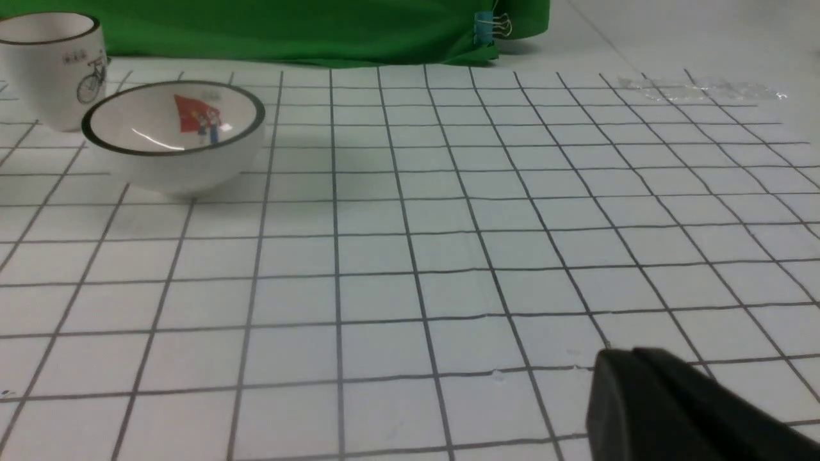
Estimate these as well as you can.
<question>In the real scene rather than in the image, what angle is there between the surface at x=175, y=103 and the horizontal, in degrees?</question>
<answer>64</answer>
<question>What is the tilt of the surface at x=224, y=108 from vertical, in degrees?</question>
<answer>28</answer>
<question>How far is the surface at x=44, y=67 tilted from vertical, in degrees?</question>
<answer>5</answer>
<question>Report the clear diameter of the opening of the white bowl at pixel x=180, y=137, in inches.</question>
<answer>4.3</answer>
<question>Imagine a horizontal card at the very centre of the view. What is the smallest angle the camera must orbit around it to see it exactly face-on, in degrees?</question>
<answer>54</answer>
